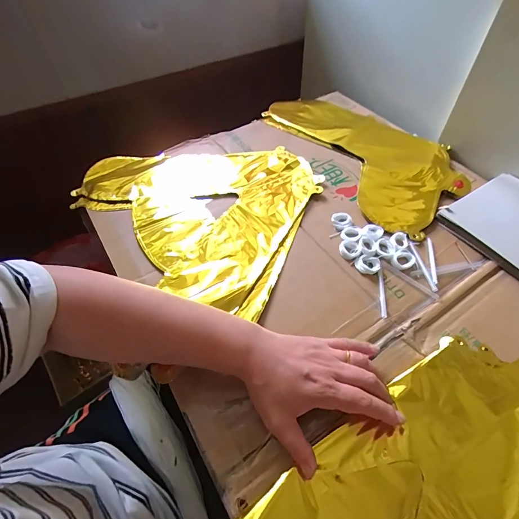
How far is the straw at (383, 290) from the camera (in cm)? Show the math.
Edges: (380, 268), (384, 319)
True span ≈ 6.2 cm
Apparent span = √((384 - 380)² + (319 - 268)²) = 51 px
Focal length ≈ 320 px
Distance from the camera = focal length · true span / apparent span = 320 · 6.2 / 51 = 38.9 cm
